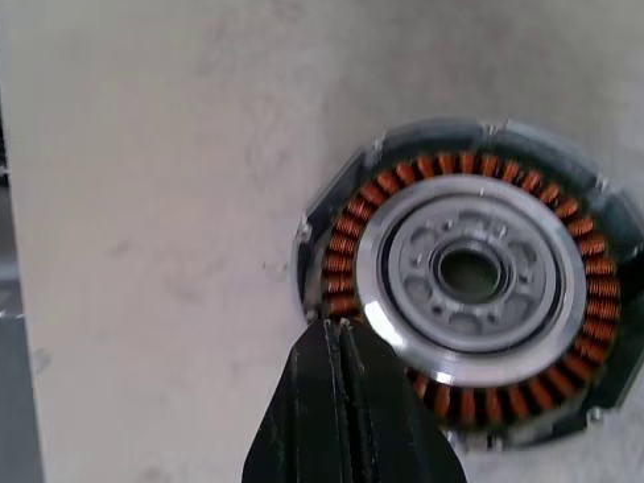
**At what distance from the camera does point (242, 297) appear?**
6.2 inches

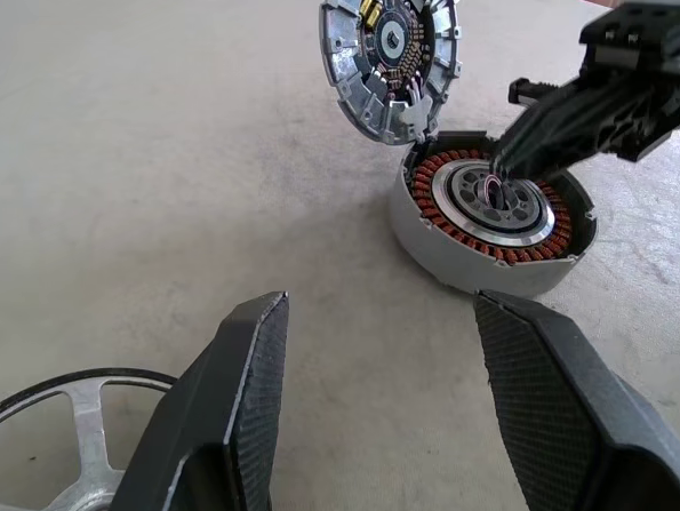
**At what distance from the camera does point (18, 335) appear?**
6.2 inches

